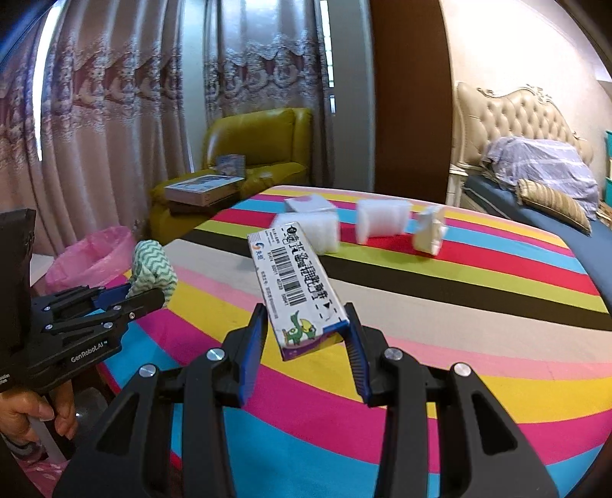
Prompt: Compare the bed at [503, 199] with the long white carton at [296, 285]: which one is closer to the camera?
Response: The long white carton.

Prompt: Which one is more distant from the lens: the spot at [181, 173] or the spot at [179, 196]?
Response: Probably the spot at [181, 173].

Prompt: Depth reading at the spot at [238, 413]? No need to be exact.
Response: I'd estimate 5 inches.

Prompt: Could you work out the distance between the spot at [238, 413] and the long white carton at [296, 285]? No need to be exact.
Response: I'd say 5 inches.

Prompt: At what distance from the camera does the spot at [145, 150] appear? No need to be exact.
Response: It's 47 inches away.

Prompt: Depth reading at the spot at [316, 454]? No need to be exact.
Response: Approximately 4 inches.

